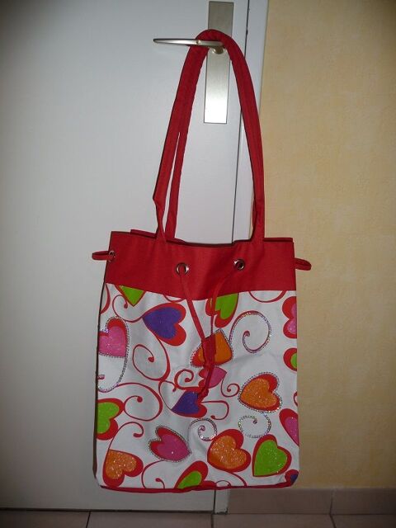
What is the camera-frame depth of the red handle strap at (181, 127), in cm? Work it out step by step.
Edges: (206, 30), (257, 240)
Physical size parallel to the image plane ≈ 39.3 cm
Size in pixels = √((257 − 206)² + (240 − 30)²) = 216 px
Focal length ≈ 430 px
Depth = focal length × physical size / size in pixels = 430 × 39.3 / 216 = 78.2 cm
